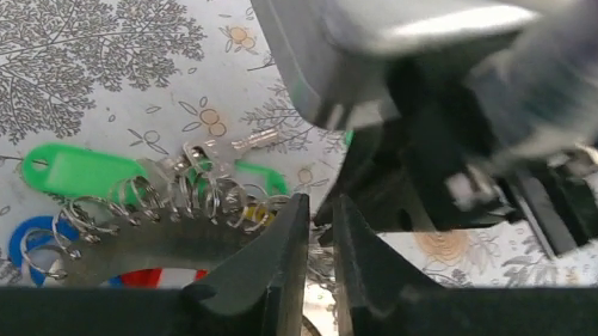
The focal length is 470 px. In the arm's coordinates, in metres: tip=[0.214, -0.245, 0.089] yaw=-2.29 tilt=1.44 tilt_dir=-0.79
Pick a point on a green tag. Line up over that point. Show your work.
Green tag: at (66, 170)
Where the gripper would land: (239, 269)
Offset right in the image ≈ -0.080 m
Offset up in the image ≈ 0.029 m
Image right, in the arm's axes = (cos(yaw), sin(yaw)) = (cos(-2.29), sin(-2.29)) = (-0.659, -0.752)
Image up, in the arm's axes = (-sin(yaw), cos(yaw)) = (0.752, -0.659)
Move = offset right · image right + offset up · image up = -0.080 · (-0.659, -0.752) + 0.029 · (0.752, -0.659) = (0.075, 0.041) m
Target = tip + move = (0.214, -0.245) + (0.075, 0.041) = (0.289, -0.204) m
Distance to move = √(0.075² + 0.041²) = 0.085 m
Lined up to begin with (within 0.02 m)? 0.085 ≥ 0.02, so no
